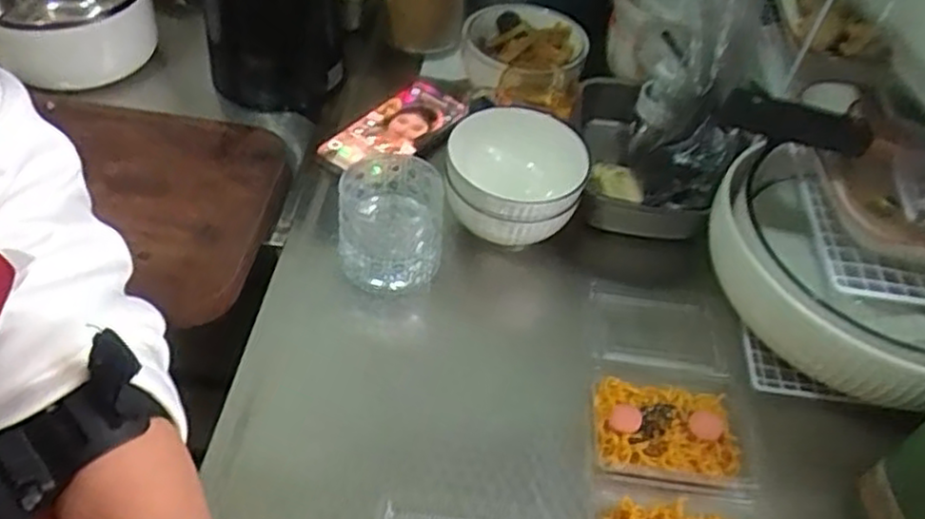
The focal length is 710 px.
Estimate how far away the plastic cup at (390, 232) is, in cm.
57.1
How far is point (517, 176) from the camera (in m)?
0.571
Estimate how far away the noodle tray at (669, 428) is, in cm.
49.6
